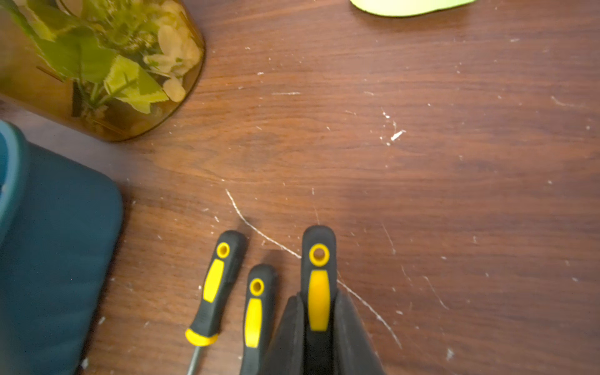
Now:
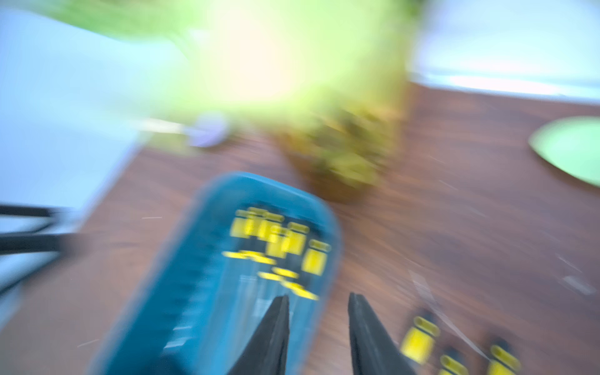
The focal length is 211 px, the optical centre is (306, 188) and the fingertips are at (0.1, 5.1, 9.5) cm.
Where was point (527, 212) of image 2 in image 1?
[344, 75]
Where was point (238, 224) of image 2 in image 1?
out of view
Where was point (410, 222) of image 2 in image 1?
[220, 134]
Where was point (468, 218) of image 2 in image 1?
[283, 104]
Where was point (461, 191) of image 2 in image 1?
[274, 76]
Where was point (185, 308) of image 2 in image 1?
out of view
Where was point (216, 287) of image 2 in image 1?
out of view
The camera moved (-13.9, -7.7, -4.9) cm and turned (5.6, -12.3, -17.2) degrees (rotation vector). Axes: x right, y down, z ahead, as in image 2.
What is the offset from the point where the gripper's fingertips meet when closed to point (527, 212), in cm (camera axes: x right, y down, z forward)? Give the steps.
Same point in image 1: (344, 75)
Lens distortion: small
Corrected for the turn = (344, 75) rotated by (-5.6, 12.3, 17.2) degrees = (421, 116)
Disparity in x = 421 − 527 = -106 px
Pixels from centre = 421 − 306 = 115 px
Depth = (focal length × move right − pixels from centre × move ahead) / disparity = (211 × (-13.9) − 115 × (-4.9)) / (-106) = (-2932.9 − (-563.5)) / (-106) = -2369.4 / (-106) = 22.4 cm
Right of the camera = (x − centre x) × depth / focal length = (527 − 306) × 22.4 / 211 = 23.5 cm
Down from the camera = (y − centre y) × depth / focal length = (212 − 188) × 22.4 / 211 = 2.5 cm
Offset = (right, down, depth) − fingertips = (23.5, 2.5, 22.4) − (0.1, 5.1, 9.5) = (23.4, -2.6, 12.9) cm
Would closing now pinch that exact spot? no
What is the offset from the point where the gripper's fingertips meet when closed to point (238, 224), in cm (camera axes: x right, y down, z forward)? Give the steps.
Same point in image 1: out of view, so can't triangulate
Depth by eye ≈ 27.8 cm
Right of the camera ≈ -9.0 cm
Down from the camera ≈ 4.5 cm
Offset = (right, down, depth) − fingertips = (-9.0, 4.5, 27.8) − (0.1, 5.1, 9.5) = (-9.1, -0.6, 18.3) cm
Would closing now pinch that exact spot? no
